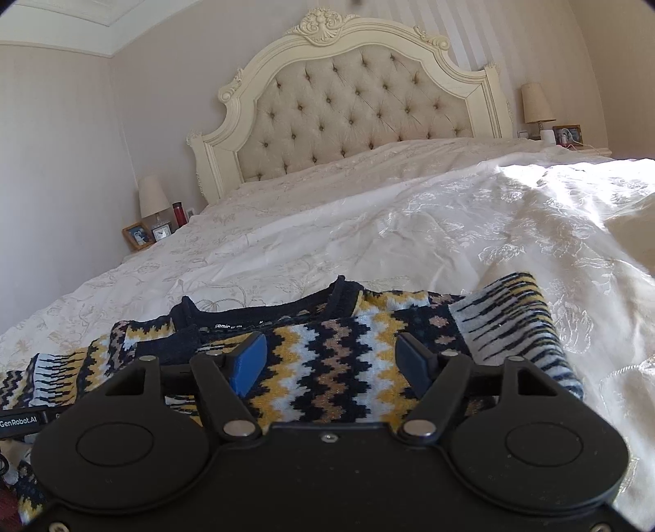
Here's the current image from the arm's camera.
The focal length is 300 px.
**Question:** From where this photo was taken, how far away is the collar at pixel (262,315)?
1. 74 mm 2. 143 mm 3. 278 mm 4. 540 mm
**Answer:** 3

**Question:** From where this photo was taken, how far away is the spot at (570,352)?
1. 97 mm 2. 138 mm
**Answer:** 2

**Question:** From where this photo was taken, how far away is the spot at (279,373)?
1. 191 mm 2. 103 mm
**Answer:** 1

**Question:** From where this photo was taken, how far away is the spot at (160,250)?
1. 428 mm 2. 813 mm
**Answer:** 2

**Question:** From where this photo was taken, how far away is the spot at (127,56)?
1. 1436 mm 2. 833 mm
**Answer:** 1

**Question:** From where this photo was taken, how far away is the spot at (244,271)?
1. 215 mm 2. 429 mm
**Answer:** 2

